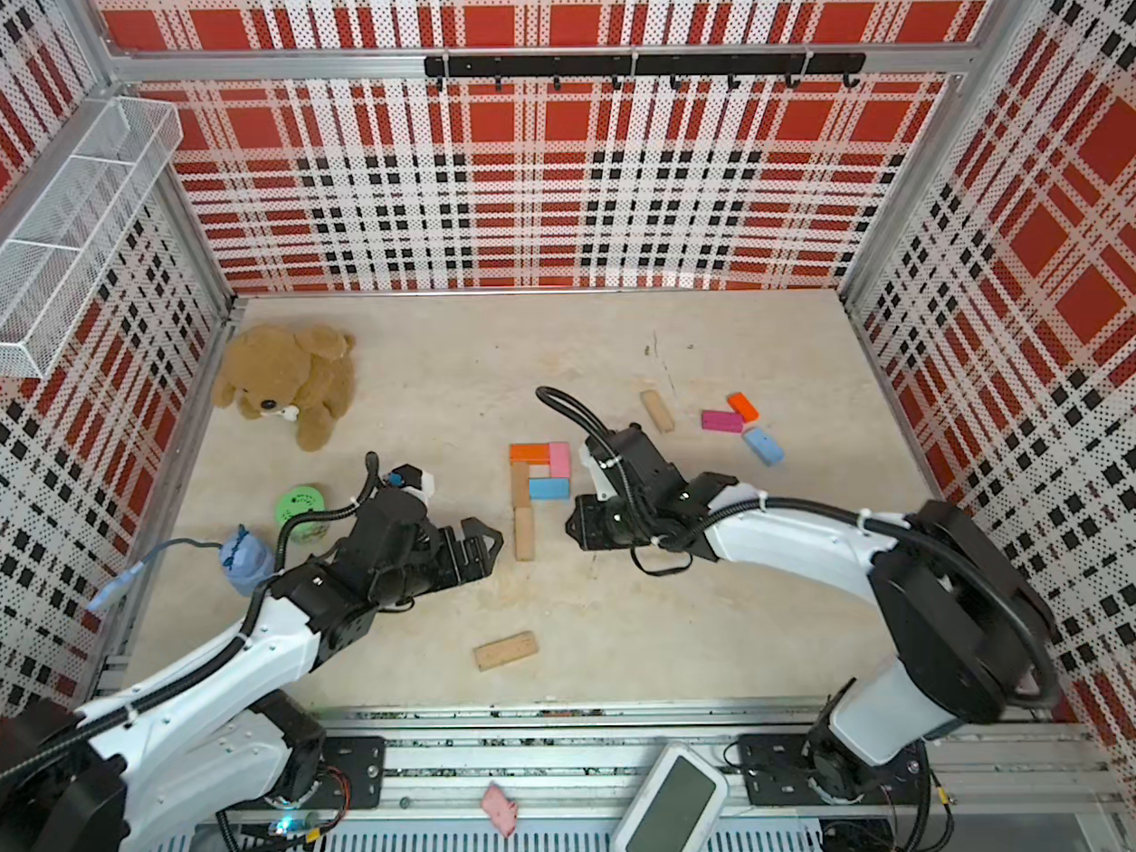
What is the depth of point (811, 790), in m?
0.73
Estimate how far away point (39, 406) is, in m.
0.79
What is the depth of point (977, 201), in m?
0.94
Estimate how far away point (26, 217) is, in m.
0.73
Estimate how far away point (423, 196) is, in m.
1.12
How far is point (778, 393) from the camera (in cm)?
108.6
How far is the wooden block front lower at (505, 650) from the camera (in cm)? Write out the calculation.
Edge pixels: (473, 659), (537, 640)
True span ≈ 8.3 cm
Span in pixels = √((537 − 473)² + (659 − 640)²) = 67 px
Focal length ≈ 660 px
Depth = focal length × true span / span in pixels = 660 × 8.3 / 67 = 81.8 cm
